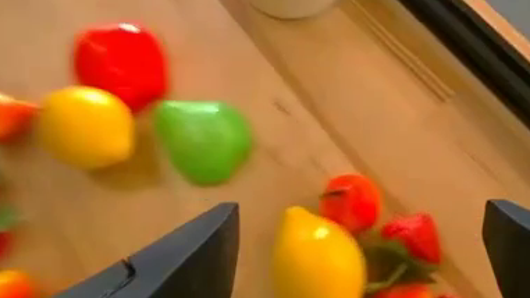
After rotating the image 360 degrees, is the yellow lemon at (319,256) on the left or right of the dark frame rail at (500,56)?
Left
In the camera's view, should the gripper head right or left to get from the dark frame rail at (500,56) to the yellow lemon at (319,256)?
Left
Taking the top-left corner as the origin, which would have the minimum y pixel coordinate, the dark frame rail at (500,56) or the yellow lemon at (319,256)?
The dark frame rail
